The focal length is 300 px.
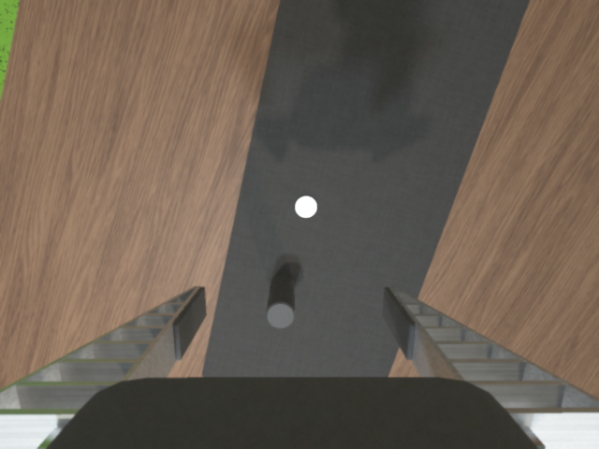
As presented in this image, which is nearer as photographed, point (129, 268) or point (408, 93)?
point (408, 93)

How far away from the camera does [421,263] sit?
14.26 inches

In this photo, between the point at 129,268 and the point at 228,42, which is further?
the point at 129,268

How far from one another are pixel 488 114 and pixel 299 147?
20.8 centimetres

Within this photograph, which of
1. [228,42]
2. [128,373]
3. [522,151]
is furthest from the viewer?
[522,151]

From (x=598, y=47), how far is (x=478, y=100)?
0.13 meters

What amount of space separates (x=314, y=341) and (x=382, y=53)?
13.42 inches

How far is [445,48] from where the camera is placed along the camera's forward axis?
0.31m

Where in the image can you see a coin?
[305,207]

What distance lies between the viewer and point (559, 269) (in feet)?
1.22

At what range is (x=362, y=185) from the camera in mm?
338

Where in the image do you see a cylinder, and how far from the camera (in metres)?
(281, 302), 0.293 metres

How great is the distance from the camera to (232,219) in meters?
0.34

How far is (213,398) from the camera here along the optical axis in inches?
2.10

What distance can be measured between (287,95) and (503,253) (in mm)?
313

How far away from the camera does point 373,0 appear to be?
295mm

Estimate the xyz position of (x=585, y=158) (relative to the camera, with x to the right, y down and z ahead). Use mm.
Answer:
(324, -75, 339)

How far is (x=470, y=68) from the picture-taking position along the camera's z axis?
31.2 cm

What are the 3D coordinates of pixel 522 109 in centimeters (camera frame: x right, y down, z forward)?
(24.2, -12.4, 32.4)
